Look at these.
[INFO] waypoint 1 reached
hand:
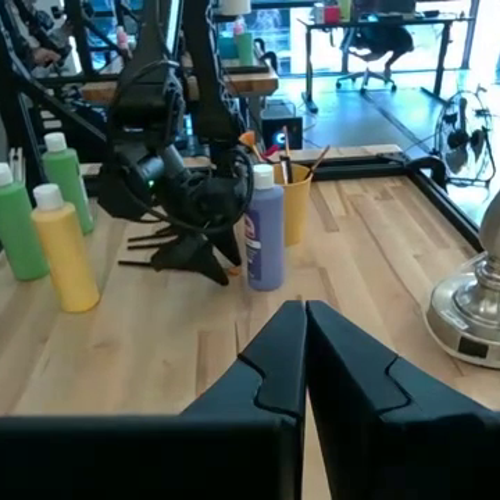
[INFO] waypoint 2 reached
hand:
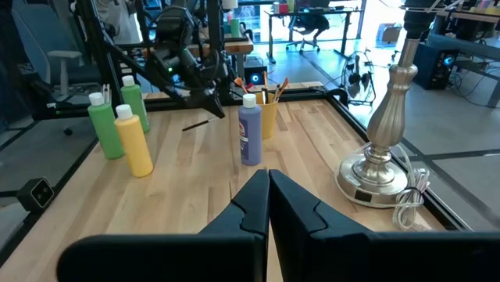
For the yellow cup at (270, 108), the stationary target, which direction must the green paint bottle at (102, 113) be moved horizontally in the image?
right
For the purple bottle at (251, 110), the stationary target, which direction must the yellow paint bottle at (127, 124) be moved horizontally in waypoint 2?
right
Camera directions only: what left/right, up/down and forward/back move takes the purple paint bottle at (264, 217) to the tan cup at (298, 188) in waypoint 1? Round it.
5 centimeters right; 5 centimeters up; 10 centimeters forward
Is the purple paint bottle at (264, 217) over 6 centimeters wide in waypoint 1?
no
